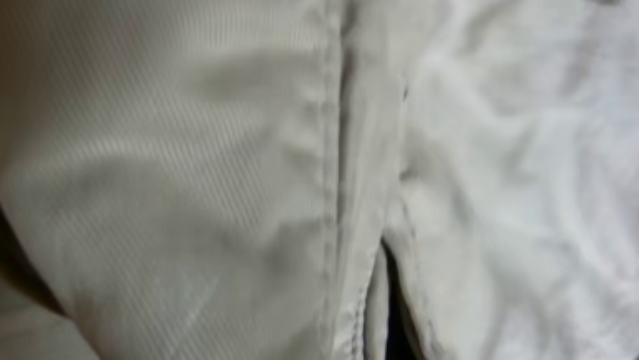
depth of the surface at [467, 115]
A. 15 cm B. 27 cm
B
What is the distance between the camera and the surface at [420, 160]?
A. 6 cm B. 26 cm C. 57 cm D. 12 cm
B
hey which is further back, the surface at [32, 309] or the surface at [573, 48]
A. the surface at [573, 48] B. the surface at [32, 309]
A
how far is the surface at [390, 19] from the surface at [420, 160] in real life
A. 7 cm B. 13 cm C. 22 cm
A
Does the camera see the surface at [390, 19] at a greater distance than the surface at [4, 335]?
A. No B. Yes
B
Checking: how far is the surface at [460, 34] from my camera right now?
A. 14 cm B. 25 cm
B
